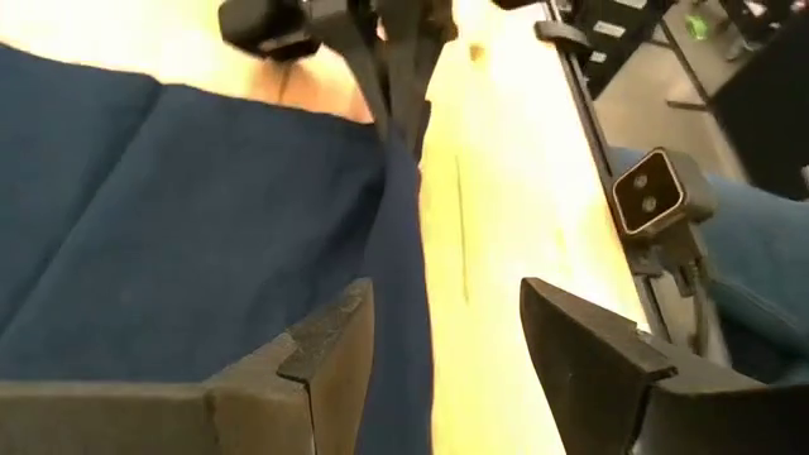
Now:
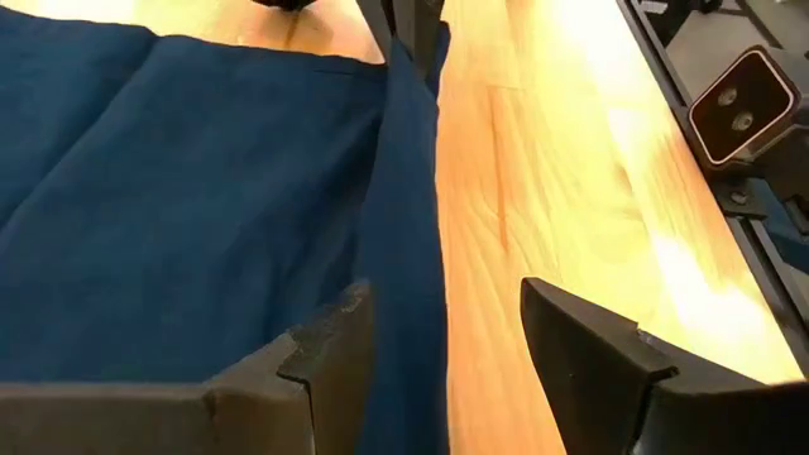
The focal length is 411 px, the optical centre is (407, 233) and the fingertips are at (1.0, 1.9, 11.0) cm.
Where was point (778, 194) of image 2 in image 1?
[668, 266]
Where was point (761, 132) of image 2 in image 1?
[661, 216]
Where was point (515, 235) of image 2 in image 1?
[475, 286]
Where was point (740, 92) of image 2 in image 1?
[649, 180]
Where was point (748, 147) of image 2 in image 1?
[652, 225]
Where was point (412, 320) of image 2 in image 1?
[404, 347]
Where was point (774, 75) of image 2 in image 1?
[671, 174]
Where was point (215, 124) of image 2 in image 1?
[221, 180]
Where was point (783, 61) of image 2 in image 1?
[678, 163]
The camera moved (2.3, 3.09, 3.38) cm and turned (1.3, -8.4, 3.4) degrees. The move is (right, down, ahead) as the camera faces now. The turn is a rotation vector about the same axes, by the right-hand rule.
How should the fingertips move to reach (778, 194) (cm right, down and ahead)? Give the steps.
In image 1: (668, 266)
Lens distortion: small
Without the rotation = (668, 266) rotated by (-1.3, 8.4, -3.4) degrees = (765, 260)
Parallax in y = 260 - 194 = 66 px
Pixels from centre = 260 - 233 = 27 px
Depth = (focal length * move down - pixels from centre * move ahead) / parallax = (411 * 3.09 - 27 * 3.38) / 66 = (1269.99 - 91.26) / 66 = 1178.73 / 66 = 17.9 cm
Right of the camera ≈ 16.4 cm
Down from the camera ≈ -1.7 cm
From the fingertips = (right, down, depth) - fingertips = (16.4, -1.7, 17.9) - (1.0, 1.9, 11.0) = (15.4, -3.6, 6.9) cm
Between the fingers? no
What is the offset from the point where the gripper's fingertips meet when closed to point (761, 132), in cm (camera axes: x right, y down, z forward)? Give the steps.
In image 1: (661, 216)
Lens distortion: small
Without the rotation = (661, 216) rotated by (-1.3, 8.4, -3.4) degrees = (751, 205)
Parallax in y = 205 - 132 = 73 px
Pixels from centre = 205 - 233 = -28 px
Depth = (focal length * move down - pixels from centre * move ahead) / parallax = (411 * 3.09 - (-28) * 3.38) / 73 = (1269.99 - (-94.64)) / 73 = 1364.63 / 73 = 18.7 cm
Right of the camera ≈ 16.3 cm
Down from the camera ≈ -4.7 cm
From the fingertips = (right, down, depth) - fingertips = (16.3, -4.7, 18.7) - (1.0, 1.9, 11.0) = (15.3, -6.6, 7.7) cm
Between the fingers? no
